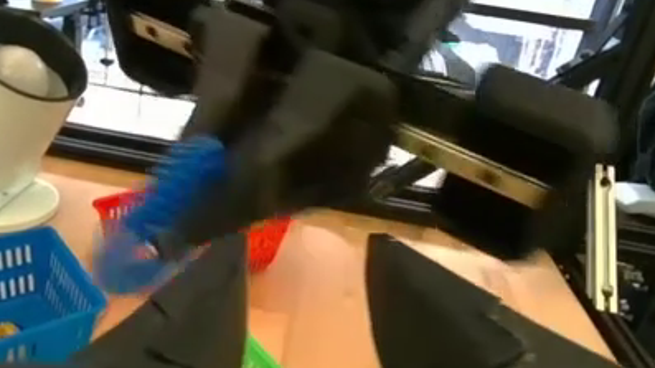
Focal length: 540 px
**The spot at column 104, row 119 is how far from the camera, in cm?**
roughly 71.7 centimeters

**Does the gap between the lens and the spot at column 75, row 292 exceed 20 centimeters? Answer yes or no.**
yes

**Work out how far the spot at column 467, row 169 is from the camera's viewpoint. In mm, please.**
roughly 183 millimeters

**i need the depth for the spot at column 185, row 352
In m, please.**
roughly 0.060 meters

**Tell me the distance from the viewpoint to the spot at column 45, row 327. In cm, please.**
roughly 30.8 centimeters

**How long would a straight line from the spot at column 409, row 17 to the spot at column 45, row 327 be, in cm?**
roughly 27.6 centimeters

